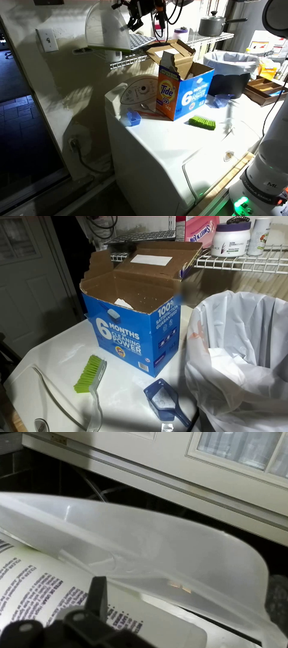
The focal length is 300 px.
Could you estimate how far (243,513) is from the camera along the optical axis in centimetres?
139.0

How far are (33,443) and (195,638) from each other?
69.55 inches

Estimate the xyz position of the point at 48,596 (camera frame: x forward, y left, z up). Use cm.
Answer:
(17.5, 5.8, -3.4)

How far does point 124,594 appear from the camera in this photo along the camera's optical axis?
0.186 metres

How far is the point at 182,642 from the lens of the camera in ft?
0.562

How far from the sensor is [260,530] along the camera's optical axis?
1385mm

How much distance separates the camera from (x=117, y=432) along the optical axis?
4.647 ft

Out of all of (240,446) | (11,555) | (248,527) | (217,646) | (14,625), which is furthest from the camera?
(248,527)

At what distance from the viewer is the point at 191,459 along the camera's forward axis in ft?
4.382

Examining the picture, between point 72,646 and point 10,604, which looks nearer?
point 72,646

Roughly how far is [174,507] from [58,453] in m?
0.713

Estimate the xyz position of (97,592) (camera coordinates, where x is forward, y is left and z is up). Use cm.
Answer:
(13.4, 2.1, -2.4)

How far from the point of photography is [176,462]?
1369mm

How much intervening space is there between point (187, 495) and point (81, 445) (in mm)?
624

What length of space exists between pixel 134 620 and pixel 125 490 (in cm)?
170.2

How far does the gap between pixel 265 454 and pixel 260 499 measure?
19.3 cm

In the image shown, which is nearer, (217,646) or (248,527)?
(217,646)

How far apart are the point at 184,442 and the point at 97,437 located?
0.442 m

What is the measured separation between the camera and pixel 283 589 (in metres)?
0.144

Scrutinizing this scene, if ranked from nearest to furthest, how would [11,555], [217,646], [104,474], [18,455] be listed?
1. [11,555]
2. [217,646]
3. [104,474]
4. [18,455]

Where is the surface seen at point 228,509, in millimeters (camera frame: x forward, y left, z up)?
(1404, -394, 143)

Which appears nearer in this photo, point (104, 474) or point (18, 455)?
point (104, 474)

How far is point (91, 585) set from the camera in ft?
0.460
